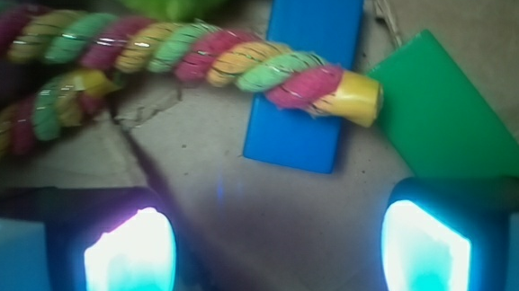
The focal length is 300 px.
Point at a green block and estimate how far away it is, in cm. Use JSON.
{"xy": [444, 129], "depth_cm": 8.9}
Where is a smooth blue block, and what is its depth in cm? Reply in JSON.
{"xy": [317, 14], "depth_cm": 10.0}
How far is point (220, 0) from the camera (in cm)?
10.3
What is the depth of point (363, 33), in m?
0.114
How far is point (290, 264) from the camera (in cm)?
10.5
